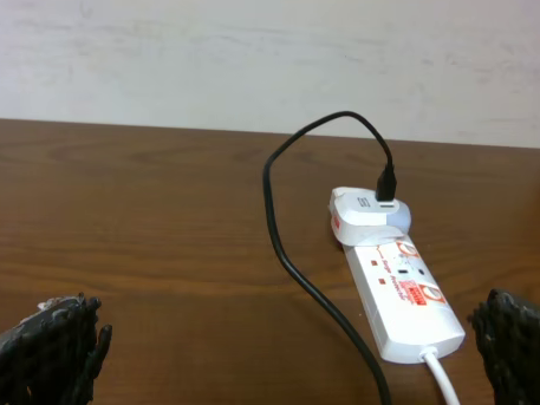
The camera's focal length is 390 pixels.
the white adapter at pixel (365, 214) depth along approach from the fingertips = 0.231 m
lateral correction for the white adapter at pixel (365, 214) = right
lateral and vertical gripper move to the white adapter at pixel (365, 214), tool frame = right by 0.076 m / down by 0.090 m
